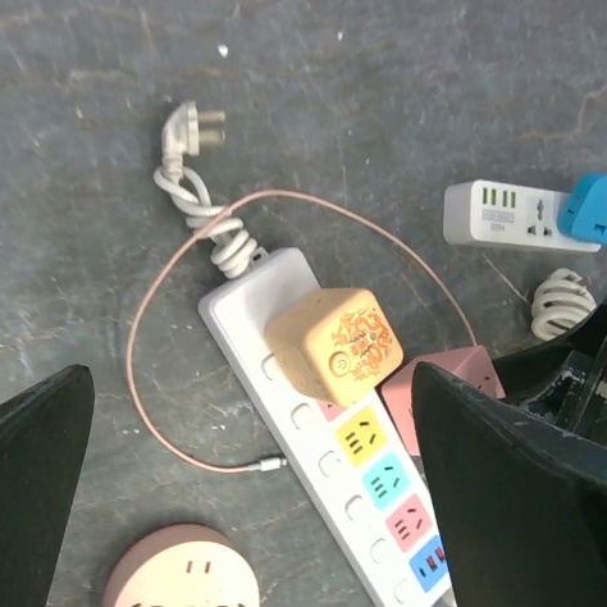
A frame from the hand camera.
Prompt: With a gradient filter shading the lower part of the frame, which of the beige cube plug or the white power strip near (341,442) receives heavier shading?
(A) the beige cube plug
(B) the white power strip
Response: (B) the white power strip

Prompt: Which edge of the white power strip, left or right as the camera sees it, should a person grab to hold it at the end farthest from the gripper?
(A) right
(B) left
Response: (A) right

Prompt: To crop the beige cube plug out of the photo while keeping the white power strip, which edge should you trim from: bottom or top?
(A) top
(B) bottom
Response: (A) top

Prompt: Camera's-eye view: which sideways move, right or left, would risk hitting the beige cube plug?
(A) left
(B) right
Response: (B) right

